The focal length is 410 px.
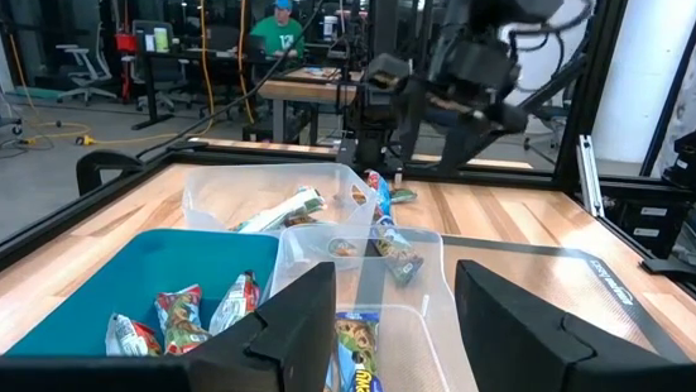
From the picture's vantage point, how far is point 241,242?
1.202 ft

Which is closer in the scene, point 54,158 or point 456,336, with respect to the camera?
point 456,336

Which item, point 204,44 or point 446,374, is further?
point 204,44

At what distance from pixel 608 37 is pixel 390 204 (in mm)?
462

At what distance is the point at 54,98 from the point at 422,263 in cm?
487.6

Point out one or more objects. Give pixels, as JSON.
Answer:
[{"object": "person", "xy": [281, 29]}]

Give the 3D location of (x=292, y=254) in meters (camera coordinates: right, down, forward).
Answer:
(-0.048, 0.052, 0.359)

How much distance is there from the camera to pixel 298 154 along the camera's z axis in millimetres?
823

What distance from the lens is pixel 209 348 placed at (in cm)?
6.2

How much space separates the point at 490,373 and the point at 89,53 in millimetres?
4919

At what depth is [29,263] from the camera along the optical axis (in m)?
0.427

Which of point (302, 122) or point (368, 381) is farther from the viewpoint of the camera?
point (302, 122)

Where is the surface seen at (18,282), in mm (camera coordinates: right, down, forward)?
(-315, 83, 396)

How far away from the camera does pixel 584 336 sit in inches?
2.50

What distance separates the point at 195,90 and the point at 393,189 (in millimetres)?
3745

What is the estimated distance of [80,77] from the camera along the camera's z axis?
13.546 feet

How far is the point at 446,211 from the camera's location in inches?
24.38

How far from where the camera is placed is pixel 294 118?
2.367 metres
